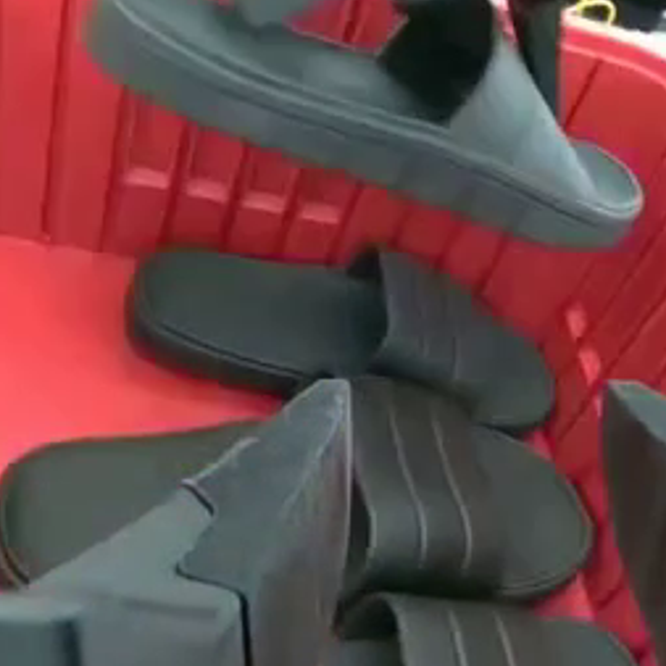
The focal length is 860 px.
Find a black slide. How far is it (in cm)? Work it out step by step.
Position in the image: (261, 325)
Opposite edges: (133, 290), (538, 357)
Size in pixels = √((538 - 133)² + (357 - 290)²) = 411 px
Real size ≈ 22.5 cm
Depth = focal length × real size / size in pixels = 860 × 22.5 / 411 = 47.1 cm
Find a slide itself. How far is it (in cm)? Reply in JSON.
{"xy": [472, 527], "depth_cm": 36.3}
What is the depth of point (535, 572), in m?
0.381
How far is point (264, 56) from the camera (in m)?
0.287
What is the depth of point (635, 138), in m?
0.438
